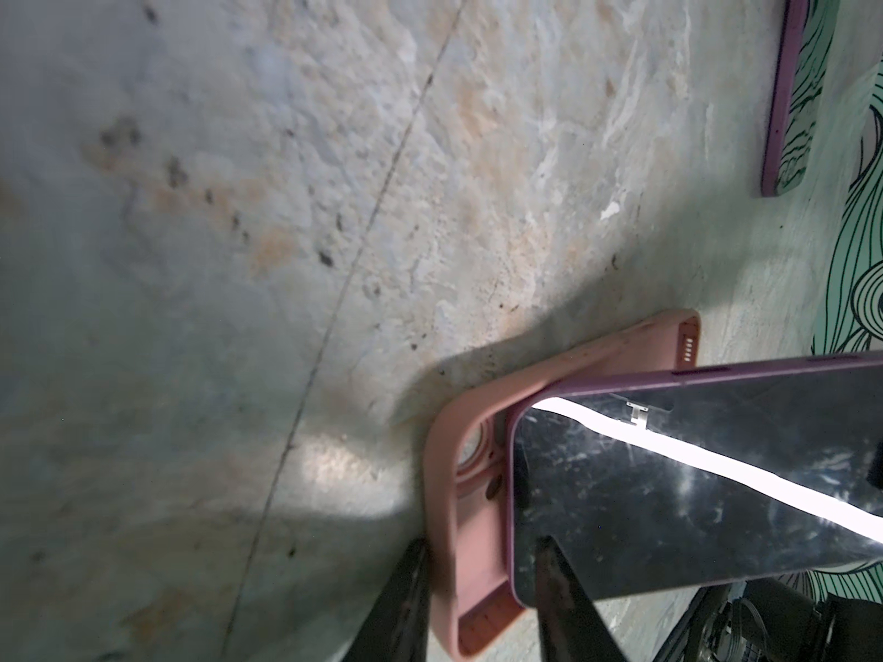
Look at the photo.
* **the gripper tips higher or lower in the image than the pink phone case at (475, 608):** higher
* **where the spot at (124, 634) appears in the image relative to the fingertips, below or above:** below
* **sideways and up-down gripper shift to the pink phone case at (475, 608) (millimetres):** left by 1; down by 29
